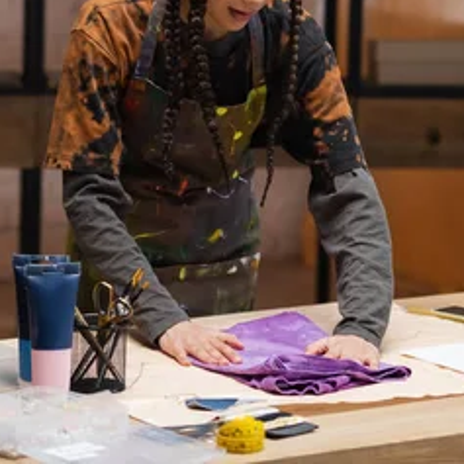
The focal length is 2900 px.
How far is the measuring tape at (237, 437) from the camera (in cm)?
295.3
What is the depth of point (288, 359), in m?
3.47
